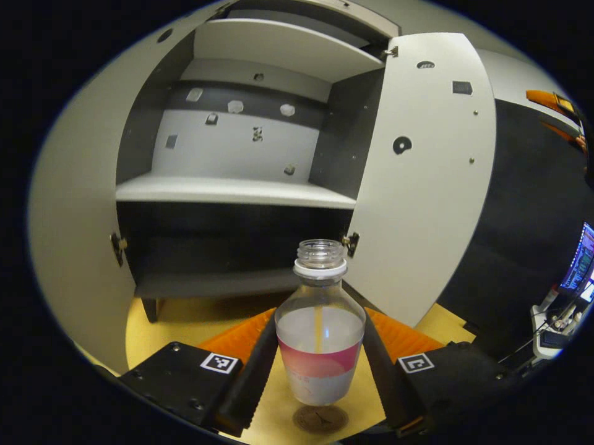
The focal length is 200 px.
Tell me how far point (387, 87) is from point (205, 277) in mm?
588

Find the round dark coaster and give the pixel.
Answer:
(320, 419)

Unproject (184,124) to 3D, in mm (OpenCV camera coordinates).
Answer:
(-317, -302, 416)

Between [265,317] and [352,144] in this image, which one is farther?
[352,144]

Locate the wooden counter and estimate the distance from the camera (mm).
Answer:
(183, 321), 321 mm

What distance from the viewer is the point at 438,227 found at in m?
0.228

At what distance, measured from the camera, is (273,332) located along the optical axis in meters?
0.113

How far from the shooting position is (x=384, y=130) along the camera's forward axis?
12.86 inches

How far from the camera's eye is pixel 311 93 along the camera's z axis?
507 mm

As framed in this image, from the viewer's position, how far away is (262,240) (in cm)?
51.1

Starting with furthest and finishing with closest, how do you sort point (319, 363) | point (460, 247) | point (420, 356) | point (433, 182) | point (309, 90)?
point (309, 90) → point (433, 182) → point (460, 247) → point (319, 363) → point (420, 356)

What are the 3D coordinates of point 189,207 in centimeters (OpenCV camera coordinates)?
(-28.6, -4.6, 46.7)

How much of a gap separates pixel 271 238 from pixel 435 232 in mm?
403

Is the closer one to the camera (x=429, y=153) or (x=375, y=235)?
(x=429, y=153)

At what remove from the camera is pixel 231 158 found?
1.705 ft

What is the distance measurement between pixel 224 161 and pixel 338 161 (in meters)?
0.318

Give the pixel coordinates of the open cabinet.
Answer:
(232, 191)

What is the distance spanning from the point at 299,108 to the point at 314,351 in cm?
64.9

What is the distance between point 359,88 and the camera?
40.1 cm

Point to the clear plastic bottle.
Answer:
[319,334]

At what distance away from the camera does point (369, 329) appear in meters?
0.105
